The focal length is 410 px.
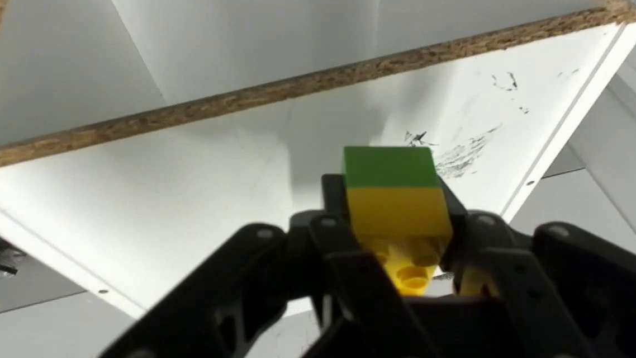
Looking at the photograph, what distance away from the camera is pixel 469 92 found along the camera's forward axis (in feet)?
0.675

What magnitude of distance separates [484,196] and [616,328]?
0.615 ft

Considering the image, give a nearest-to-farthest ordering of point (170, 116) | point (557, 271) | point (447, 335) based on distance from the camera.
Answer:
point (447, 335)
point (557, 271)
point (170, 116)

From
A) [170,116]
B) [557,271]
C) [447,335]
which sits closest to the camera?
[447,335]

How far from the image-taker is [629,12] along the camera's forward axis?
0.643 feet

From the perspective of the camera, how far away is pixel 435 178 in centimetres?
15.1

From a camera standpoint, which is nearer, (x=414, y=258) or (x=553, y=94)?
(x=414, y=258)

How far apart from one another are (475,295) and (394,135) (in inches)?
4.88

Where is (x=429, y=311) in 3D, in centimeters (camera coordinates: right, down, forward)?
(2.5, 3.0, 9.1)

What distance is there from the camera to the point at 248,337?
107mm

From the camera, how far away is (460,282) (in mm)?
127

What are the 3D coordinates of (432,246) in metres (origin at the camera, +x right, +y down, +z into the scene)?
(0.038, 0.023, 0.137)

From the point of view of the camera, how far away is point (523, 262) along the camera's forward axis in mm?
99

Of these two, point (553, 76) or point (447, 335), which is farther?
point (553, 76)

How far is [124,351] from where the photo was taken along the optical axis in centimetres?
7.6

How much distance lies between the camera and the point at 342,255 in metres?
0.101

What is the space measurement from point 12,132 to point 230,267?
0.167 metres

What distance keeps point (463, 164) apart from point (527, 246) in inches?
5.24

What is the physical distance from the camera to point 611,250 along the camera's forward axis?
0.367ft

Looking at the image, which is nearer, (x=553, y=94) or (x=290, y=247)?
(x=290, y=247)

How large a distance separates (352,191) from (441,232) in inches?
1.30

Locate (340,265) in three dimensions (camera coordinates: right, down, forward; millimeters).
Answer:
(5, 20, 96)

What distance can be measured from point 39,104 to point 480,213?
0.236 metres
